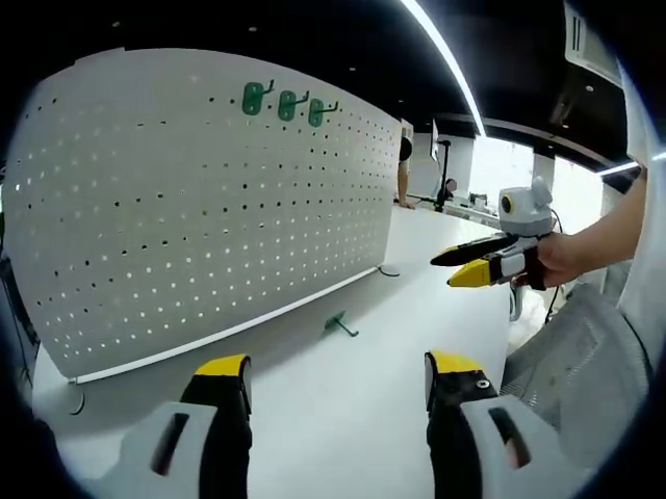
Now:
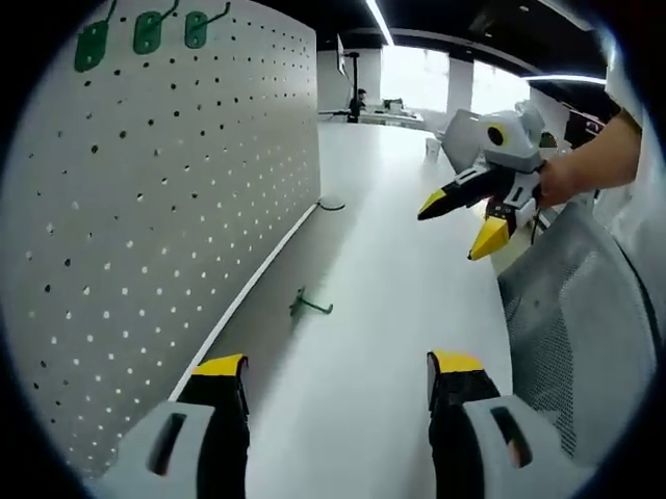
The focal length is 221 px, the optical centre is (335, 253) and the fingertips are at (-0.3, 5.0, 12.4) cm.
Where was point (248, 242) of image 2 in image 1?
[304, 273]
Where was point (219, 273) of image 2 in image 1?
[273, 284]
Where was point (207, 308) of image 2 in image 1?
[255, 301]
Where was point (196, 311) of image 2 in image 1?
[248, 298]
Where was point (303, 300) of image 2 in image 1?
[338, 322]
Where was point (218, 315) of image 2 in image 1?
[261, 312]
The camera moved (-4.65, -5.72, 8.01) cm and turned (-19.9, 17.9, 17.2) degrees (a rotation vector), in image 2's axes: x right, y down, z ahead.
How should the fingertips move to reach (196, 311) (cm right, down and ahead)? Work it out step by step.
In image 1: (248, 298)
Lens distortion: too large to triangulate
Depth: about 19.1 cm
Right of the camera: about -14.6 cm
Down from the camera: about 6.0 cm
From the fingertips = (right, down, depth) - fingertips = (-14.6, 6.0, 19.1) - (-0.3, 5.0, 12.4) = (-14.3, 1.0, 6.7) cm
Between the fingers? no
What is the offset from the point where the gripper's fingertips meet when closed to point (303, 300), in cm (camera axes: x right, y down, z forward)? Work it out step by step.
In image 1: (338, 322)
Lens distortion: small
Without the rotation = (338, 322) rotated by (19.9, -17.9, -17.2) degrees = (278, 251)
Disparity in y = 251 - 300 = -49 px
Pixels from centre = 251 - 253 = -2 px
Depth = (focal length * move down - pixels from centre * move ahead) / disparity = (221 * (-5.72) - (-2) * 8.01) / (-49) = (-1264.12 - (-16.02)) / (-49) = -1248.1 / (-49) = 25.5 cm
Right of the camera: about -3.8 cm
Down from the camera: about 5.5 cm
From the fingertips = (right, down, depth) - fingertips = (-3.8, 5.5, 25.5) - (-0.3, 5.0, 12.4) = (-3.5, 0.5, 13.1) cm
Between the fingers? no
